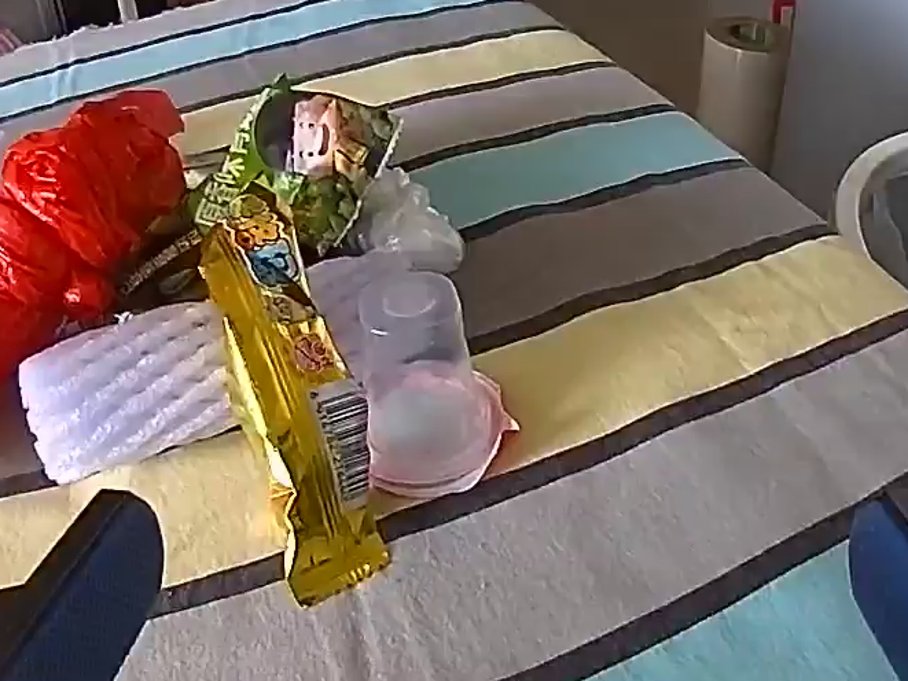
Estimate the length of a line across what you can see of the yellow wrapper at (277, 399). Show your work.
True size ≈ 2.8 cm
Edges: (237, 412), (351, 378)
Size in pixels = √((351 − 237)² + (412 − 378)²) = 119 px
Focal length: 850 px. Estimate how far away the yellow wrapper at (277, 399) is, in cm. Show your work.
Depth = focal length × true size ÷ size in pixels = 850 × 2.8 ÷ 119 = 20.0 cm
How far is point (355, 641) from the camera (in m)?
0.171
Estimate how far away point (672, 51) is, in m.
1.645
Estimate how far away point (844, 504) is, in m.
0.196
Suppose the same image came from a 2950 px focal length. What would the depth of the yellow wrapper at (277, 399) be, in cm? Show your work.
Depth = focal length × true size ÷ size in pixels = 2950 × 2.8 ÷ 119 = 69.4 cm
